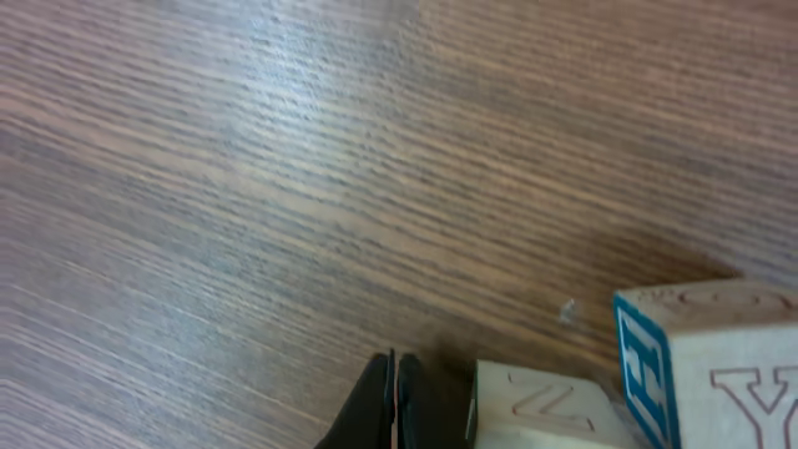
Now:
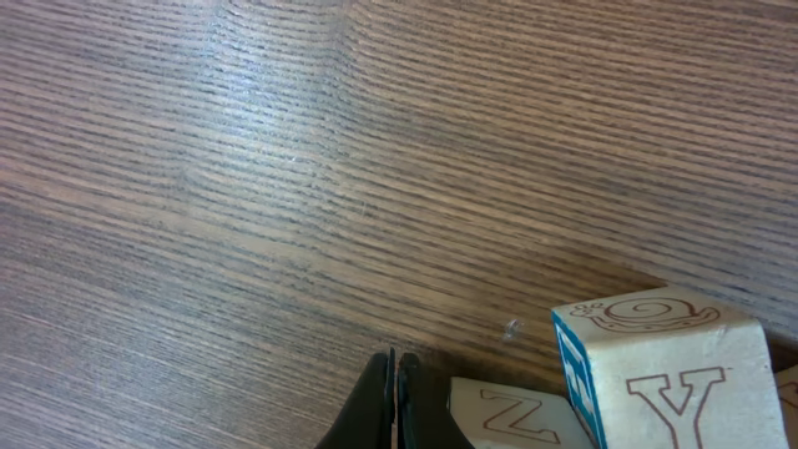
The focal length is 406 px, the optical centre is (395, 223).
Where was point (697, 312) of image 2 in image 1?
[794, 306]
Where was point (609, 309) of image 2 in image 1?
[683, 297]
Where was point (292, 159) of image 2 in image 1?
[346, 117]
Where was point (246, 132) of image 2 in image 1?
[299, 87]
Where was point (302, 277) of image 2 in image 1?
[348, 242]
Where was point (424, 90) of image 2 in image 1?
[494, 50]
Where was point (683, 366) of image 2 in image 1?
[779, 360]
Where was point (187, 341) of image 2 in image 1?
[226, 299]
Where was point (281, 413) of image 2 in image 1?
[318, 379]
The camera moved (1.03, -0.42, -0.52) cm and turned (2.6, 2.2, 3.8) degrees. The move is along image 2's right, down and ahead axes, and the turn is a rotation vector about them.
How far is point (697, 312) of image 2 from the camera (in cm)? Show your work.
In image 1: (794, 306)
Lens distortion: small
Corrected for the turn = (794, 306) rotated by (-2.6, -2.2, -3.8) degrees = (773, 296)
Parallax in x = 773 − 697 = 76 px
Pixels from centre = 773 − 395 = 378 px
Depth = (focal length × move right − pixels from centre × move ahead) / parallax = (406 × 1.03 − 378 × (-0.52)) / 76 = (418.18 − (-196.56)) / 76 = 614.74 / 76 = 8.1 cm
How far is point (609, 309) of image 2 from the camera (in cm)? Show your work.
In image 1: (683, 297)
Lens distortion: small
Corrected for the turn = (683, 297) rotated by (-2.6, -2.2, -3.8) degrees = (667, 296)
Parallax in x = 667 − 609 = 58 px
Pixels from centre = 667 − 395 = 272 px
Depth = (focal length × move right − pixels from centre × move ahead) / parallax = (406 × 1.03 − 272 × (-0.52)) / 58 = (418.18 − (-141.44)) / 58 = 559.62 / 58 = 9.6 cm
